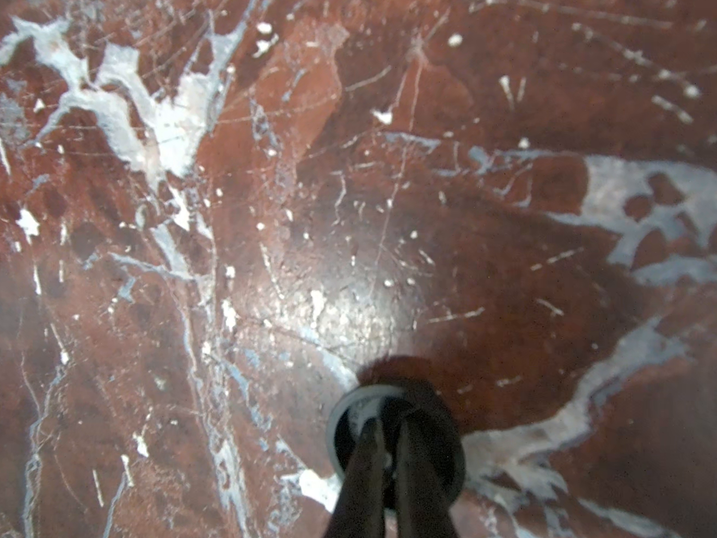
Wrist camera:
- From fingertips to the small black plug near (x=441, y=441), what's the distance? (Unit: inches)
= 0.5
